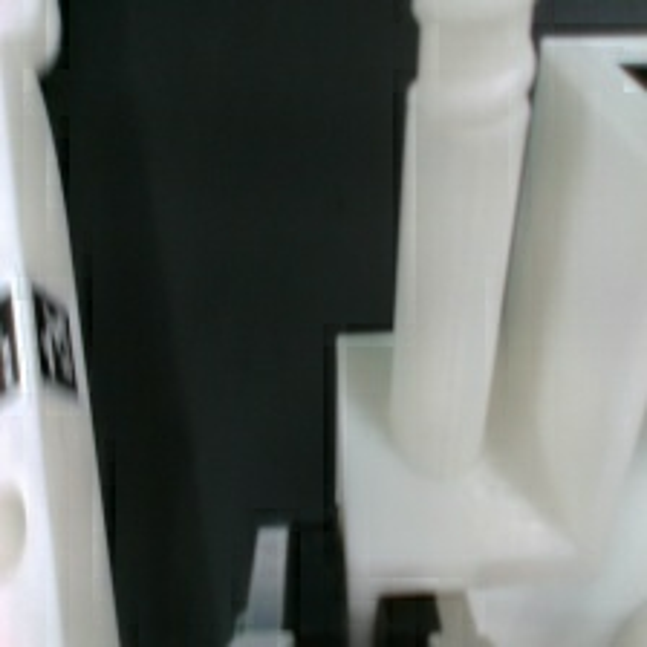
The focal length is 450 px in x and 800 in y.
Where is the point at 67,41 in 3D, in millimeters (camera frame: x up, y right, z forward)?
(68, -114, 201)

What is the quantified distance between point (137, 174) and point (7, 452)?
0.247 ft

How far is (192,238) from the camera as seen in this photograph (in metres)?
0.181

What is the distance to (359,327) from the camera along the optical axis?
0.168 metres

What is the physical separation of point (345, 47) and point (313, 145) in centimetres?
2.7

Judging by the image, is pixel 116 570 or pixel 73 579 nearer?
pixel 73 579

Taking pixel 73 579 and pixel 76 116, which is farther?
pixel 76 116

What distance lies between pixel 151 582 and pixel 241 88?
112 mm

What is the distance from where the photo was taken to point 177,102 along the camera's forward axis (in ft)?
0.625

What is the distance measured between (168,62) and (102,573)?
117 mm

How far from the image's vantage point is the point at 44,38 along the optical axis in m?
0.184

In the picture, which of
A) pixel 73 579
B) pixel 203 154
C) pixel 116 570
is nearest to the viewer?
pixel 73 579

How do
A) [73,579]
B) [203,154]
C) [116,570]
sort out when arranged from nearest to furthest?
[73,579]
[116,570]
[203,154]

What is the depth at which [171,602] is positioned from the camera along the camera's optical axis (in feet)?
0.528

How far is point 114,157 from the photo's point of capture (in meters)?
0.190

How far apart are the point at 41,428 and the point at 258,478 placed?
0.069 metres

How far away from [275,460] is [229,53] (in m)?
0.098

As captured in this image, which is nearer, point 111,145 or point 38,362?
point 38,362

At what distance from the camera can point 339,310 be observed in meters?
0.170

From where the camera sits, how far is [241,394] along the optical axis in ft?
0.556

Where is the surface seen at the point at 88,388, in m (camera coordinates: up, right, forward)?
(-0.015, -0.092, 0.175)

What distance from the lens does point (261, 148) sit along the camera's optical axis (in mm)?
183

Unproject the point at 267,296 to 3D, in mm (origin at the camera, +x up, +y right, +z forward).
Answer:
(5, -23, 174)
